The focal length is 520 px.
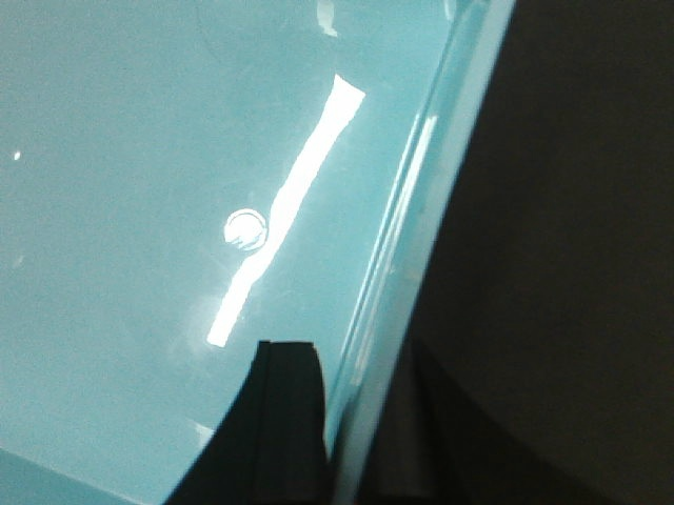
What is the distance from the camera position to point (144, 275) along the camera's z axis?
7.93 inches

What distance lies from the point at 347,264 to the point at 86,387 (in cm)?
11.0

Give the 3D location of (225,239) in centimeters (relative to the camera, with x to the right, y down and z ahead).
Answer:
(-4.2, 0.1, 19.9)

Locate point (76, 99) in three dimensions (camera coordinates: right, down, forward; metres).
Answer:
(-0.101, -0.053, 0.206)

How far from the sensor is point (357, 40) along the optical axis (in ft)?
0.660

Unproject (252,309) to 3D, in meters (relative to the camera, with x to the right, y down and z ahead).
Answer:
(-0.032, 0.028, 0.199)

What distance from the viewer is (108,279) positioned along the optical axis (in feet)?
0.665

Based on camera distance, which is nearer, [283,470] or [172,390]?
[283,470]

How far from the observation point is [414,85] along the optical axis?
8.01 inches

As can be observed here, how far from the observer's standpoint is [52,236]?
20.4 centimetres

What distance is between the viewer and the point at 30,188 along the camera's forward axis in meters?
0.204

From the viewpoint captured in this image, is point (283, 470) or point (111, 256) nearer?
point (283, 470)

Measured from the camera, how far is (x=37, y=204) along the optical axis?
0.668 ft

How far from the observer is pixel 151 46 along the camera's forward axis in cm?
20.4

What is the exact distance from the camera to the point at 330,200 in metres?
0.201

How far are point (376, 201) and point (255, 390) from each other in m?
0.124

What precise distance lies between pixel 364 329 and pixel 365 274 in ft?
0.074

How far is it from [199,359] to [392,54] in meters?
0.139

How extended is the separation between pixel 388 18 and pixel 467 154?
0.065 m

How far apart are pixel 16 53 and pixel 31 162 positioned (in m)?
0.044
